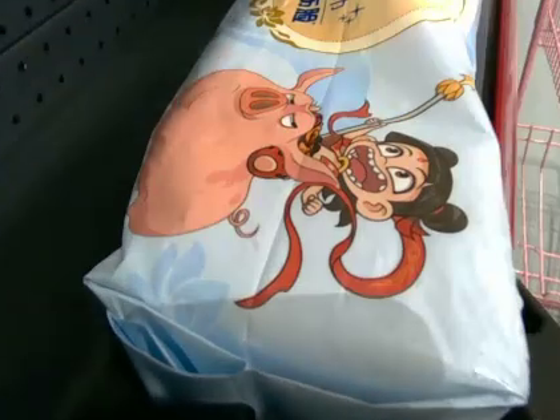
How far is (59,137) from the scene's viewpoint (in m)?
0.294

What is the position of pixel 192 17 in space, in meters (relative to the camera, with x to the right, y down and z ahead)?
(-0.080, -0.173, 0.392)

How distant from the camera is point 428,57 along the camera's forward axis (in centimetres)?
8.7

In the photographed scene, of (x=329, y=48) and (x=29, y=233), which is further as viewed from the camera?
(x=29, y=233)

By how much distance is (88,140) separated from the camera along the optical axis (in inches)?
11.49

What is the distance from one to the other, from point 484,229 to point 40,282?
8.89 inches

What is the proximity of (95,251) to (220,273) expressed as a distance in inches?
7.65

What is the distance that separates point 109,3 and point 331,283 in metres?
0.363

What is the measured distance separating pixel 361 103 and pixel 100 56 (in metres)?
0.320

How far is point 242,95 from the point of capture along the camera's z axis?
89 mm

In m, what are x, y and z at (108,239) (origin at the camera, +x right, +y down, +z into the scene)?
(-0.096, 0.017, 0.239)

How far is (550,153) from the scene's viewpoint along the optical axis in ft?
4.154

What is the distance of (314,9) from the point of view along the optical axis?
0.103m

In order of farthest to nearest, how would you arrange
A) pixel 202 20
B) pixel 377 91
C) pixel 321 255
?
pixel 202 20
pixel 377 91
pixel 321 255

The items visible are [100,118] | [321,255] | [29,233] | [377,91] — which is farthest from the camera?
[100,118]

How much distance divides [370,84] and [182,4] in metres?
0.379

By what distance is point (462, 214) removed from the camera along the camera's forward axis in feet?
0.212

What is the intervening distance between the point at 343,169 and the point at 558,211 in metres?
1.310

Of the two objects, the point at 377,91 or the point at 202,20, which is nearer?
the point at 377,91

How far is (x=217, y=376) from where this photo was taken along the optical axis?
60 mm

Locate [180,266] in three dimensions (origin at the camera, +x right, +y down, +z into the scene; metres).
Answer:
(-0.016, 0.009, 0.066)

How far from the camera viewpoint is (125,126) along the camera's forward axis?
0.300m

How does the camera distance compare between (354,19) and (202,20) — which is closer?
(354,19)
